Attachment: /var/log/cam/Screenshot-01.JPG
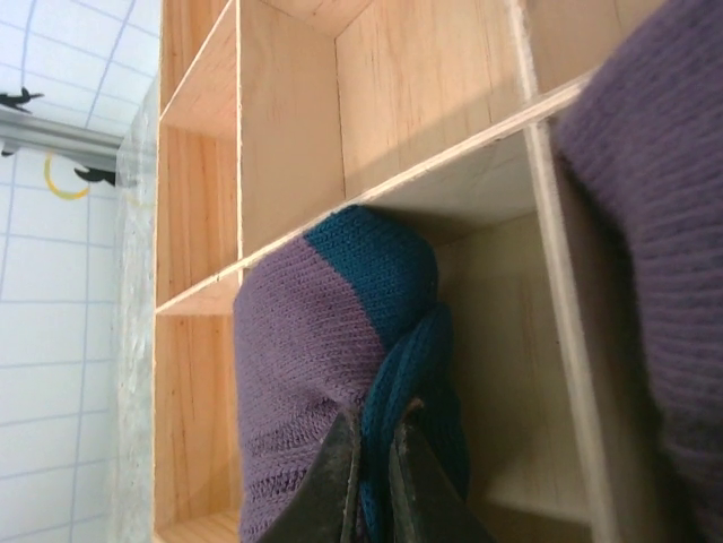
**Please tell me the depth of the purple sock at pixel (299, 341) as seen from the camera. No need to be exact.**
~10 centimeters

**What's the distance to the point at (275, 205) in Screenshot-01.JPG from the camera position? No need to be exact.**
~16 centimeters

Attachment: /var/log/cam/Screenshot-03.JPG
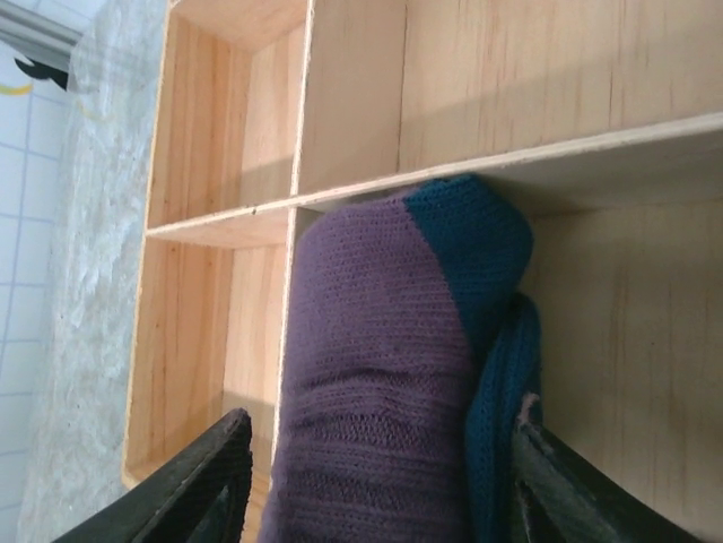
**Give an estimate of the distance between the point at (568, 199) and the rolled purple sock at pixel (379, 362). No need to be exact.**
~6 centimeters

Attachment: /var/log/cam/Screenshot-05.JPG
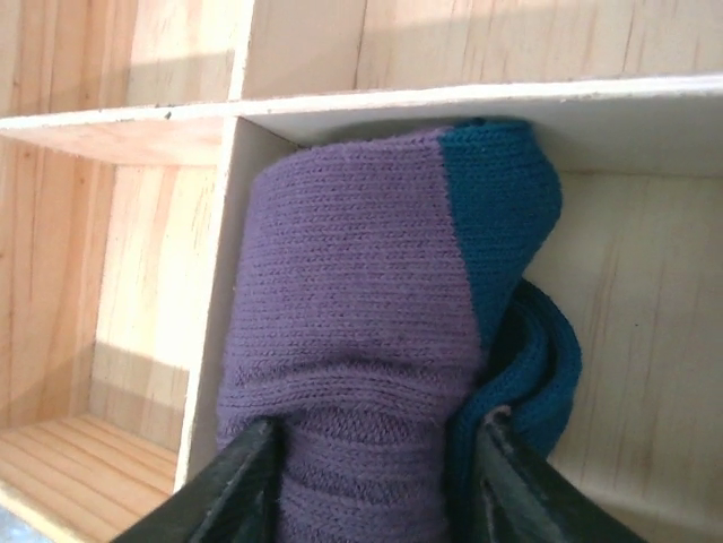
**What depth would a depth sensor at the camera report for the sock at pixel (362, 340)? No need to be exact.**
~7 centimeters

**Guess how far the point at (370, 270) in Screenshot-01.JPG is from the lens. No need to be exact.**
~10 centimeters

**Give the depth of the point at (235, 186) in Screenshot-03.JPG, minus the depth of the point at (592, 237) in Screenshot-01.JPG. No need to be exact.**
16 centimeters

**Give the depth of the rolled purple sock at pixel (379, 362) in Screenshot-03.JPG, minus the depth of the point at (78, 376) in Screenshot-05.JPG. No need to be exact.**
-9 centimeters

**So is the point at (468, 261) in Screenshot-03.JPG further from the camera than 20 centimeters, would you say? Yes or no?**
no

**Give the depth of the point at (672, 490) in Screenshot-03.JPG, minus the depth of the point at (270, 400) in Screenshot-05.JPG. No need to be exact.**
2 centimeters

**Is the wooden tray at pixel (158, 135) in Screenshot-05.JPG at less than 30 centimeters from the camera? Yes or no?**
yes

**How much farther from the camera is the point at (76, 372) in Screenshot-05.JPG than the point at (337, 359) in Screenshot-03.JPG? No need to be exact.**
8 centimeters

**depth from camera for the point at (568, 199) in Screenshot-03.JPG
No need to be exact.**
~11 centimeters

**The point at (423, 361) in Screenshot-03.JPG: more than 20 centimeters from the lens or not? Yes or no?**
no

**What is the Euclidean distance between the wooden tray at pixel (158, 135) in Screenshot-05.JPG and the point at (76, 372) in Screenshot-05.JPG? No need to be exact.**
~11 centimeters

